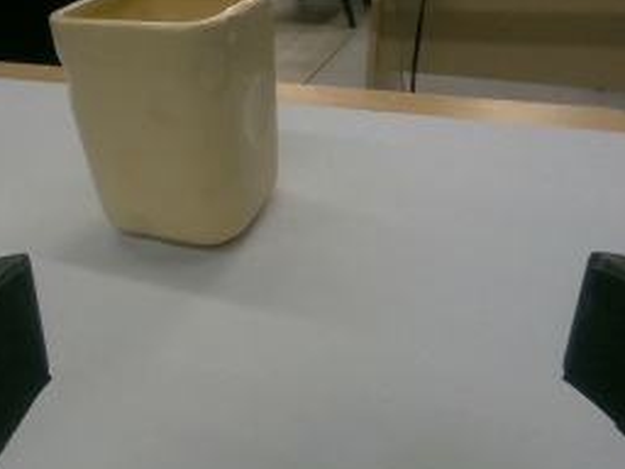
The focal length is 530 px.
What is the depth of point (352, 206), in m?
0.31
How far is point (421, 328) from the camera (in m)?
0.23
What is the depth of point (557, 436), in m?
0.18
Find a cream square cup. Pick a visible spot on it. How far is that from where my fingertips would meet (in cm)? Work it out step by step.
Where the fingertips would meet: at (309, 316), depth: about 11.2 cm
Cream square cup: at (167, 52), depth: about 21.3 cm
Ahead = object depth - fingertip depth = 21.3 - 11.2 = 10.1 cm
Right of the fingertips: about -4.9 cm
Down from the fingertips: about -10.0 cm
Total distance = sqrt(ahead^2 + right^2 + down^2) = sqrt(10.1^2 + (-4.9)^2 + (-10.0)^2) = 15.0 cm
